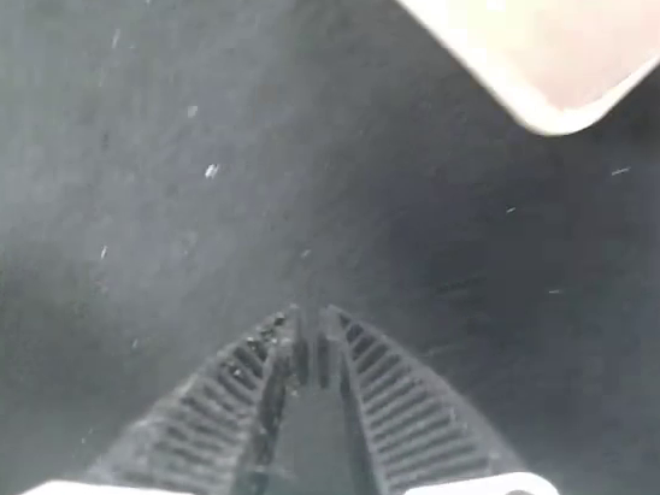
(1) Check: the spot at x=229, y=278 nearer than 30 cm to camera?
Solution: yes
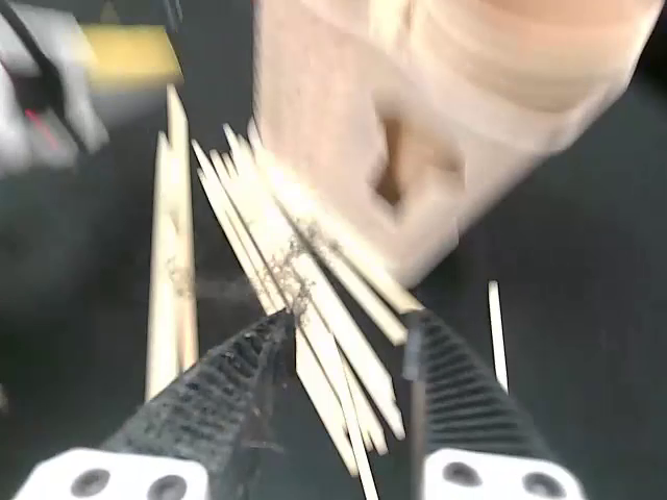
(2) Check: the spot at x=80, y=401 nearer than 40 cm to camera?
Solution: yes
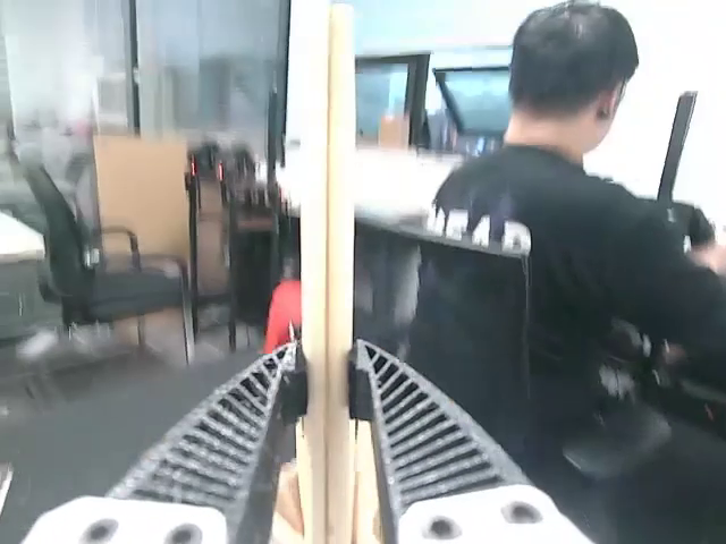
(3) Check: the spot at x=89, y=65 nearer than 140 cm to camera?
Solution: no
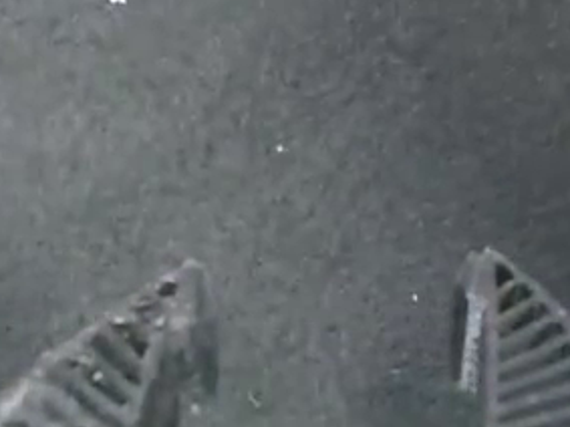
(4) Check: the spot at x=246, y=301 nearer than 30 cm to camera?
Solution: yes
